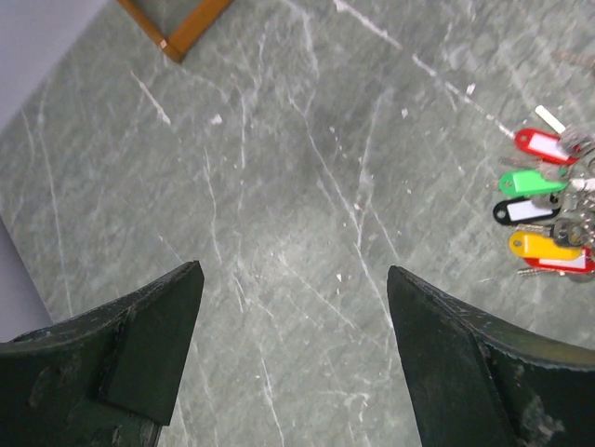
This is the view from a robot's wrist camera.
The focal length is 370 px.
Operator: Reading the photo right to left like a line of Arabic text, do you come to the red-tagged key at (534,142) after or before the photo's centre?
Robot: Before
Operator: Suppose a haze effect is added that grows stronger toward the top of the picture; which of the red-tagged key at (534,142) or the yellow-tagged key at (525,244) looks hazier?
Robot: The red-tagged key
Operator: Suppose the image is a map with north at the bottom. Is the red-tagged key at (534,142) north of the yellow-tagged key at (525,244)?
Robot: No
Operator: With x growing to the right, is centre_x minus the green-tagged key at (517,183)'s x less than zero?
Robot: Yes
